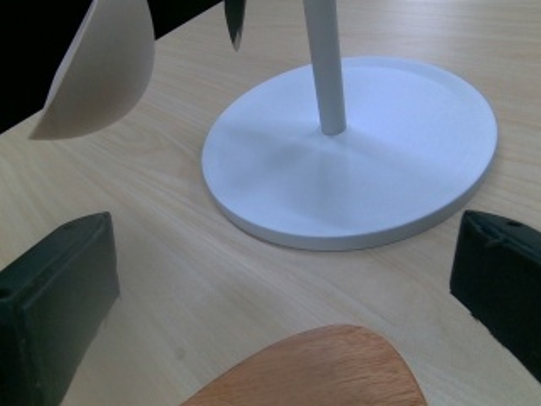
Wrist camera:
point (396,92) ↔ the table at pixel (171,254) distance (metres): 0.21
nearest to cam (point (399,63)|the table at pixel (171,254)): table at pixel (171,254)
point (80,305) ↔ point (501,261) distance (metres): 0.08
point (501,261) depth (from camera) (metres): 0.08
point (442,142) depth (from camera) (metres): 0.24
